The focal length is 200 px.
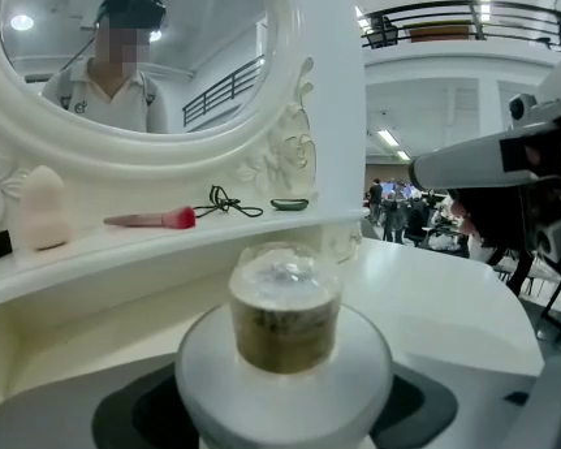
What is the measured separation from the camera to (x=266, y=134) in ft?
1.027

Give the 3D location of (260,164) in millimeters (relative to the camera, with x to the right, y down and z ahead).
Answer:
(-32, -100, 322)

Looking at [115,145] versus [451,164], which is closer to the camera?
[451,164]

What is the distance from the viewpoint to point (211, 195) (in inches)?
9.97

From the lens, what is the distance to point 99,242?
0.105 metres

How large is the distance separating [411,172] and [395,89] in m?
3.222

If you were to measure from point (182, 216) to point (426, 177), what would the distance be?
0.574 ft

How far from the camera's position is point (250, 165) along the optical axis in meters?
0.306

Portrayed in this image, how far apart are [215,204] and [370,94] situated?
3.375 m

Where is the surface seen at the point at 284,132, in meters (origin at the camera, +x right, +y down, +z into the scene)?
(0.007, -0.169, 0.346)

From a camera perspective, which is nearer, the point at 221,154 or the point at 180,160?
the point at 180,160

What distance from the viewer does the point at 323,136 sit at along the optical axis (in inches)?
19.17

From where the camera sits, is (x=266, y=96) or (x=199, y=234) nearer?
(x=199, y=234)

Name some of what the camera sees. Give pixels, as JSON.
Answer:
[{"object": "oval mirror", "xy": [133, 34]}, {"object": "small container", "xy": [283, 359]}]

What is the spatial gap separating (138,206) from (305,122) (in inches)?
13.46

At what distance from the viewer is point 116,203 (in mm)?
168

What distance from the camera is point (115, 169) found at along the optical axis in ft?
0.519

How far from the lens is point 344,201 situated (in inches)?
25.97
